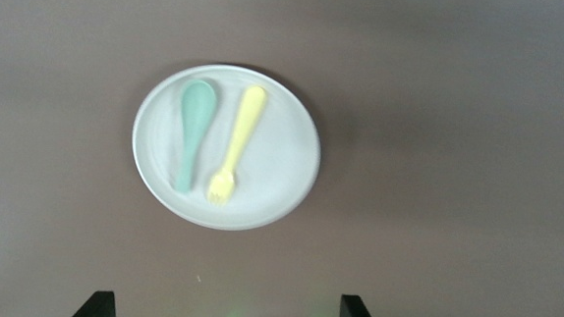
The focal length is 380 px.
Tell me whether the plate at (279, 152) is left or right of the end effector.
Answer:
right
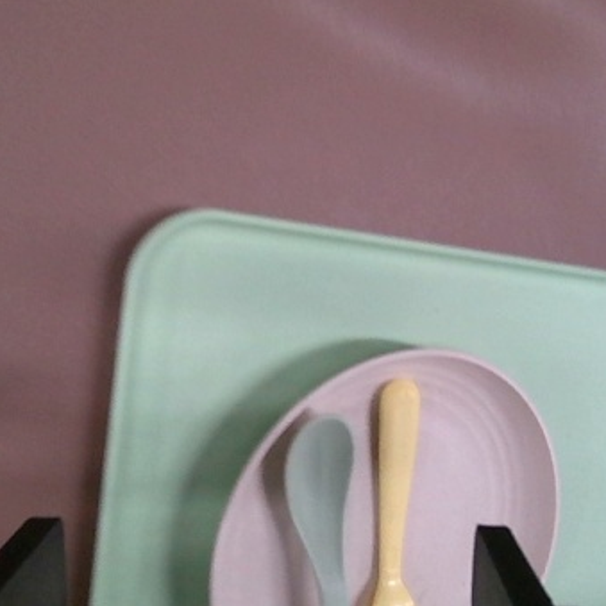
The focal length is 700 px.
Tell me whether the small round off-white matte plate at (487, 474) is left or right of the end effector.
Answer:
right
